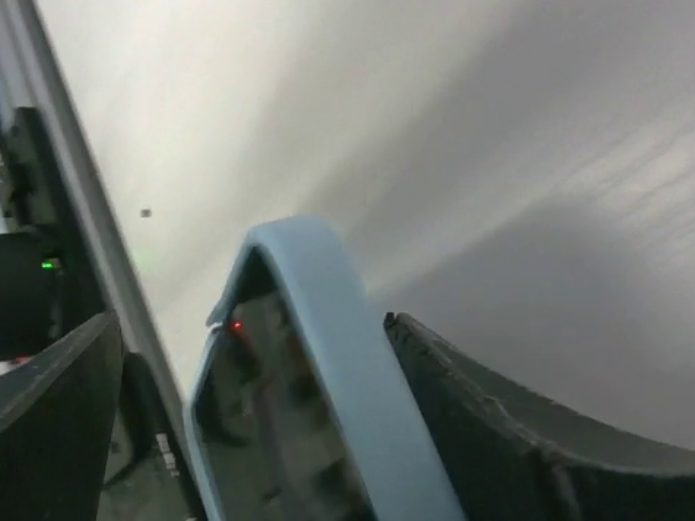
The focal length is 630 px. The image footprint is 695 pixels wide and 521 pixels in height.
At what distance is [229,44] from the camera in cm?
20.0

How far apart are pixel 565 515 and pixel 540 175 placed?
8.6 cm

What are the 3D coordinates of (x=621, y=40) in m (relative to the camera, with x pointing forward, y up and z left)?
(0.122, 0.040, -0.049)

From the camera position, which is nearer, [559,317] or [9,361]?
[559,317]

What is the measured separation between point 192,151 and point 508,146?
0.12 metres

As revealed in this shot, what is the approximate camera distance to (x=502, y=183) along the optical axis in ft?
0.46

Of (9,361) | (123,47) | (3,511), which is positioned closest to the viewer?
(3,511)

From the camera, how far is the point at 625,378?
0.13m

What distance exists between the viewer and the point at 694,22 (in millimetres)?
114

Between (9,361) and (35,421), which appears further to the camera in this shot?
(9,361)

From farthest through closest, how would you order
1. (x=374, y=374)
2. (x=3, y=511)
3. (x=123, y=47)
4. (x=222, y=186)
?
(x=123, y=47), (x=222, y=186), (x=374, y=374), (x=3, y=511)

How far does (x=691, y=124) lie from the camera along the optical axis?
116 mm

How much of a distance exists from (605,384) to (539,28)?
0.07m

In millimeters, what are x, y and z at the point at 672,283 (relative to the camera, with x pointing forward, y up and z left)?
(120, -4, -57)

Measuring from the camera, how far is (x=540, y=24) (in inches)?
5.18

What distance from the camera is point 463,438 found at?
8.9 cm

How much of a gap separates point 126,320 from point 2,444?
0.19 m

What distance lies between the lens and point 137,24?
0.782 ft

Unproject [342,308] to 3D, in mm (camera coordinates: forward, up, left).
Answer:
(102, -8, 1)

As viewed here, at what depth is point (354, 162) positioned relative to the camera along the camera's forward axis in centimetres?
16.9

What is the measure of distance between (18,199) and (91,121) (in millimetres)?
74

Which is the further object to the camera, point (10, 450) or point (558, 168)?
point (558, 168)

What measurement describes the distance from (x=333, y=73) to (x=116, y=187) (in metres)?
0.14
